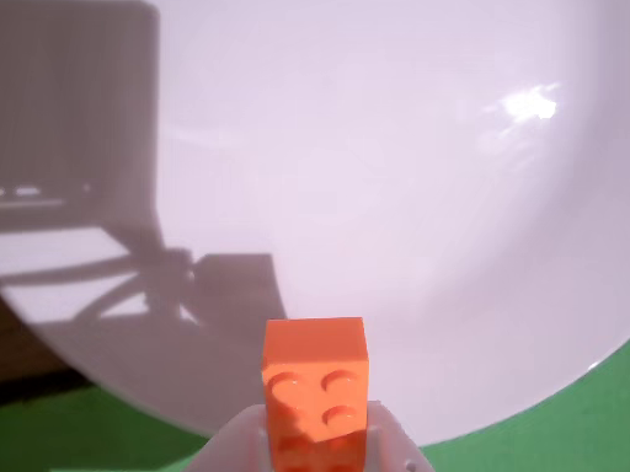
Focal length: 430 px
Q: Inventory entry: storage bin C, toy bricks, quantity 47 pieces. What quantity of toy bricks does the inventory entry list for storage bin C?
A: The entry lists 47 pieces.
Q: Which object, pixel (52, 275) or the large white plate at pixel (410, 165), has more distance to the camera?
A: the large white plate at pixel (410, 165)
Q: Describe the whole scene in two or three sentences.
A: An orange toy brick is held between the gripper's fingers at the bottom of the view, above a large, shiny white dish. Dark shadows fall across the left side of the dish, and a bright glare shows toward the upper right. A green surface is visible beneath, with something dark brown at the left edge.
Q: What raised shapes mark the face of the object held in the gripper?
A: It has round, raised studs on it.
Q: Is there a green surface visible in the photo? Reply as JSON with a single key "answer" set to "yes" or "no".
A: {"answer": "yes"}
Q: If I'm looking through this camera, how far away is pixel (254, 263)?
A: 126 millimetres
